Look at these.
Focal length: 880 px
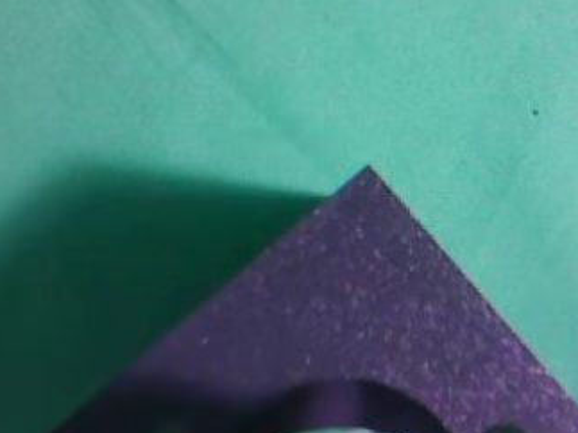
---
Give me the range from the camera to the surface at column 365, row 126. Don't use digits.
Twenty-three centimetres

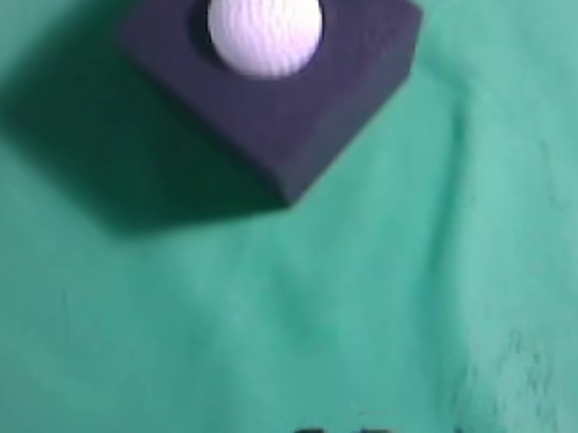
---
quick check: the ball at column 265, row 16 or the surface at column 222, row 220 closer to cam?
The ball at column 265, row 16

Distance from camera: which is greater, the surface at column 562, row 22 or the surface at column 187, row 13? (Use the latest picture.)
The surface at column 562, row 22

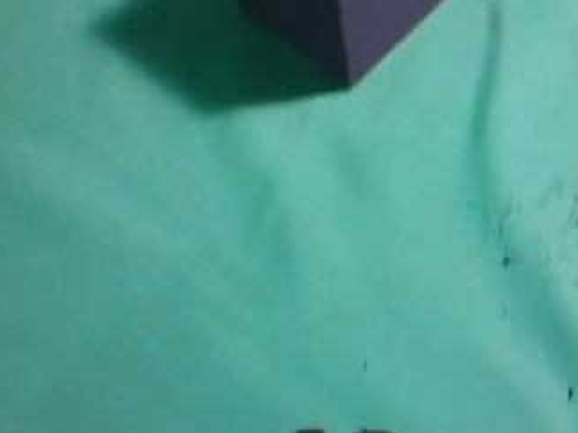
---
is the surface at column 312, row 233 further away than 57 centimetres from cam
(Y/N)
N

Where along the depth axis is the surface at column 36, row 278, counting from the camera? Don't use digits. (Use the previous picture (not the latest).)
Thirty-nine centimetres

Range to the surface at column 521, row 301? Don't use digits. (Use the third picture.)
Thirty-eight centimetres

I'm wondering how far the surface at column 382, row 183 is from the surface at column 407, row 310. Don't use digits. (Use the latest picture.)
Seven centimetres

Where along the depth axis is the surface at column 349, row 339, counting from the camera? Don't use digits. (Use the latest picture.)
Thirty-eight centimetres

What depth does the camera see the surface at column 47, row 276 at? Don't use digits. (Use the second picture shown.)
Thirty-nine centimetres

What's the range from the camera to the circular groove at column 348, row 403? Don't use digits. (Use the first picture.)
Fourteen centimetres

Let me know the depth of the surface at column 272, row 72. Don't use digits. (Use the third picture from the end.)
Twenty-four centimetres

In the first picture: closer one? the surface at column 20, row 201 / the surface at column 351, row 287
The surface at column 351, row 287

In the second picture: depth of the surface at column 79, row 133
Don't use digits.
Forty centimetres

